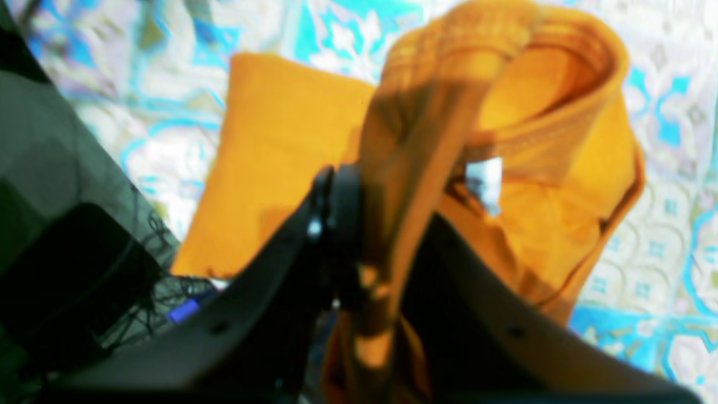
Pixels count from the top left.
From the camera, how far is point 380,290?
9.1 centimeters
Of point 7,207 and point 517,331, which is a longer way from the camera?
point 7,207
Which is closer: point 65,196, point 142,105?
point 142,105
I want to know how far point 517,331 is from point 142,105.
22.8 centimeters
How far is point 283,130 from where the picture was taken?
20.1 centimeters
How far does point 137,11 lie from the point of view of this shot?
20.3 centimeters
